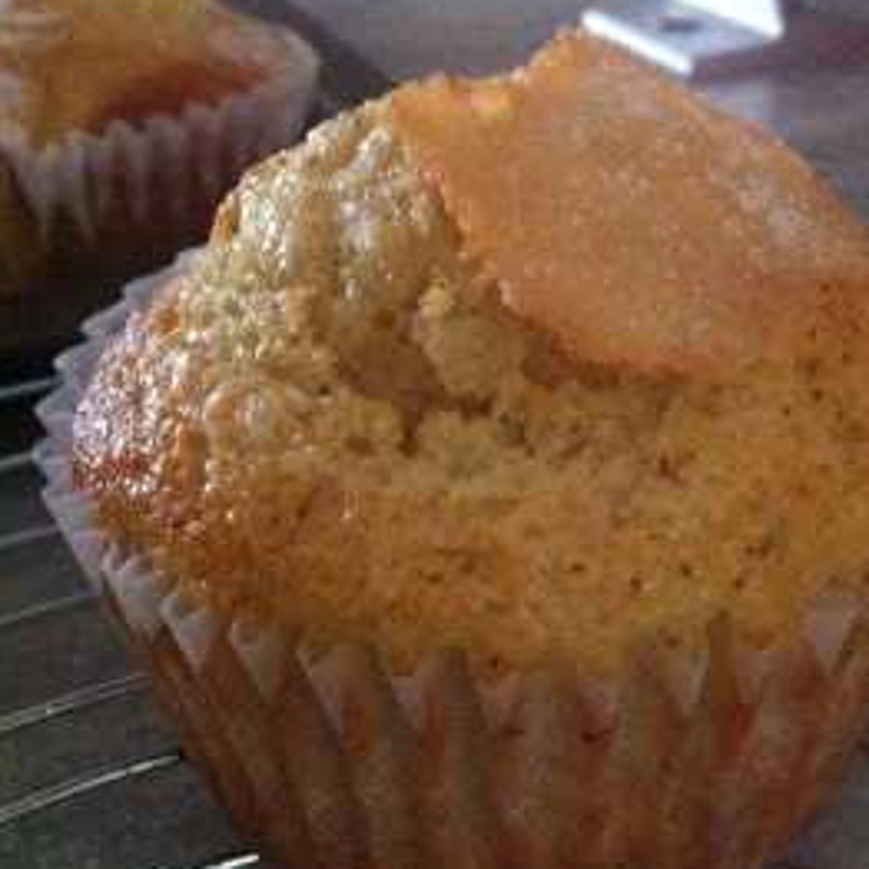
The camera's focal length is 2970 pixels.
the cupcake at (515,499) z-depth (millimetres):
225
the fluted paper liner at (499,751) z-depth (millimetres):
230
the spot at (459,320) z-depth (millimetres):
228
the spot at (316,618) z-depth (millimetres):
227
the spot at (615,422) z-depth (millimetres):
227
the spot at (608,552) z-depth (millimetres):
224
